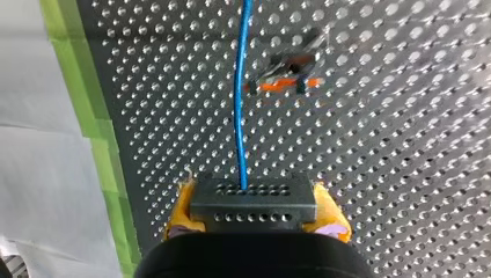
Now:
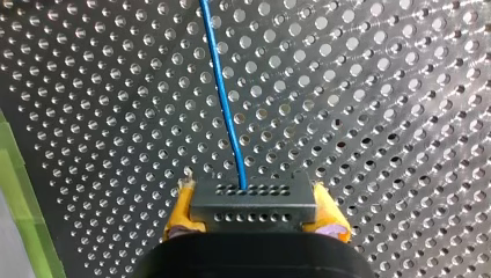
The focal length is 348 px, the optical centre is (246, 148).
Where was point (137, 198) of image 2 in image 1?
hidden
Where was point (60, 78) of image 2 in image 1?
[162, 97]
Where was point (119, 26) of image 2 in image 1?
[219, 69]
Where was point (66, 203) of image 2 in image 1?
[148, 188]
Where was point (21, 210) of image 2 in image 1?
[109, 185]
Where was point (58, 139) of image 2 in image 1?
[151, 141]
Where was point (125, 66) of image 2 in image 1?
[217, 100]
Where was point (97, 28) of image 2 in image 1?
[200, 66]
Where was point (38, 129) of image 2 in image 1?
[136, 130]
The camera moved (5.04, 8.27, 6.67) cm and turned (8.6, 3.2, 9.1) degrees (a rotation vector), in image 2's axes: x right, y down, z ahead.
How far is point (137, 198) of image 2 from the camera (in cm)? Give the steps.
Same point in image 1: hidden, so can't triangulate
Depth by eye ≈ 35.0 cm
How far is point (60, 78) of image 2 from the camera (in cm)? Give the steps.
Same point in image 1: (162, 97)
Lens distortion: small
With the camera's turn undone = (162, 97) rotated by (-8.6, -3.2, -9.1) degrees = (139, 165)
Disparity in y = 165 - 78 = 87 px
Pixels from centre = 165 - 148 = 17 px
Depth = (focal length · move down - pixels from centre · move ahead) / disparity = (348 · 8.27 - 17 · 6.67) / 87 = (2877.96 - 113.39) / 87 = 2764.57 / 87 = 31.8 cm
